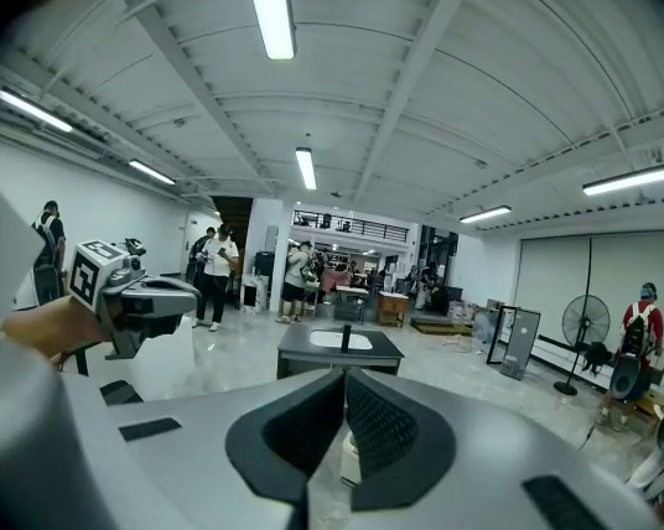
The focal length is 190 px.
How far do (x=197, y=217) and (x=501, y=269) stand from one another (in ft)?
29.49

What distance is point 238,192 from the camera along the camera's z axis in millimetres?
4479

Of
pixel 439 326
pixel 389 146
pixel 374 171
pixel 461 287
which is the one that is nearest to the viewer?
pixel 389 146

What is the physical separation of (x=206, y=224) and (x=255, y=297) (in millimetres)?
3979

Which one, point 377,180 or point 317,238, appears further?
point 317,238

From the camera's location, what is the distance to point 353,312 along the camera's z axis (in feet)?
14.57

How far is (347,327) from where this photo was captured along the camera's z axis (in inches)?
43.49

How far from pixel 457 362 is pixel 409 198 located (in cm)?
330.9

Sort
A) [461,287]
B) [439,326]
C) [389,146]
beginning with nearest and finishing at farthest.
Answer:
1. [389,146]
2. [439,326]
3. [461,287]

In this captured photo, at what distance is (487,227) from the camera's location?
4.03 m

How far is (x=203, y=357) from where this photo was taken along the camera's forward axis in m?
1.95

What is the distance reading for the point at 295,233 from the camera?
5458 millimetres

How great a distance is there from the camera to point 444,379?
76.88 inches

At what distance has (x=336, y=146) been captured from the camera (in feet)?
8.01

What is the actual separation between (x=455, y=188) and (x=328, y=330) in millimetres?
3115

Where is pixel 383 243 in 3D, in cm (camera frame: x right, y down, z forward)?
(148.6, -64.5, 533.1)

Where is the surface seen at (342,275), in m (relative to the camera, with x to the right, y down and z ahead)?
(0.261, 0.263, 4.700)

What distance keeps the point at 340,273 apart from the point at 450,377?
3.30m

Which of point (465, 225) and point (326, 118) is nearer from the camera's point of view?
point (326, 118)

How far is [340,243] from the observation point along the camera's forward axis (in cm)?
545.8

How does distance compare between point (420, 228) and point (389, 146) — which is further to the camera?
point (420, 228)

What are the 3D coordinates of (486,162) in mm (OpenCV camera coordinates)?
(1946, -1380, 1825)

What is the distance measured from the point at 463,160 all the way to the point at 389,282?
3.97 meters
